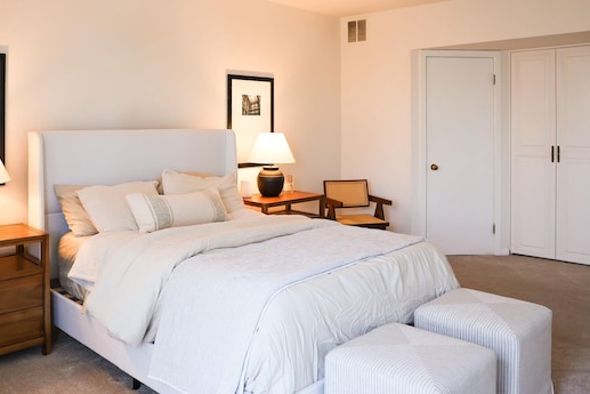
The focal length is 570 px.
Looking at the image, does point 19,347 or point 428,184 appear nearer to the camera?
point 19,347

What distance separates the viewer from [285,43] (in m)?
5.43

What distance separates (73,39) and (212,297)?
2.38m

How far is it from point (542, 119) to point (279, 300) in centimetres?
432

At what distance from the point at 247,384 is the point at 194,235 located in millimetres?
1158

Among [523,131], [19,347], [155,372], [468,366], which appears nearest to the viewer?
[468,366]

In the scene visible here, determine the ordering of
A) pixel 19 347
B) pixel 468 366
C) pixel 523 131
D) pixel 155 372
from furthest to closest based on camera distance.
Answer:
pixel 523 131
pixel 19 347
pixel 155 372
pixel 468 366

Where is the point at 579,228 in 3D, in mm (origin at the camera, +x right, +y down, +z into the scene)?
(2672, 299, 5489)

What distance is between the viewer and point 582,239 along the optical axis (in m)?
5.47

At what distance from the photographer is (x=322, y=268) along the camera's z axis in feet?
8.54

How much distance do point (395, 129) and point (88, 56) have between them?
3.16 m

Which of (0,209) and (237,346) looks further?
(0,209)

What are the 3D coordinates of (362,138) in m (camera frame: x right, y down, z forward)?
(0.72, -0.62, 6.09)

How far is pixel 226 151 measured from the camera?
4.72 metres

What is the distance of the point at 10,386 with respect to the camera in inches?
113

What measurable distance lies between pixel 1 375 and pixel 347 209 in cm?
384

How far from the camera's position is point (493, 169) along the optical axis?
5.81 m

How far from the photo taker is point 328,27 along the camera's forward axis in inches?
233

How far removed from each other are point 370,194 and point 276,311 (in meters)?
4.04

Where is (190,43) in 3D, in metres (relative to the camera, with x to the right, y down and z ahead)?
(-0.86, -1.25, 4.58)

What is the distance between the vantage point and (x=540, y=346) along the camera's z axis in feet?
8.70

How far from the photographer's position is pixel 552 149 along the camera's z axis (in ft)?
18.3

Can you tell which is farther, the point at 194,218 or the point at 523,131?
the point at 523,131
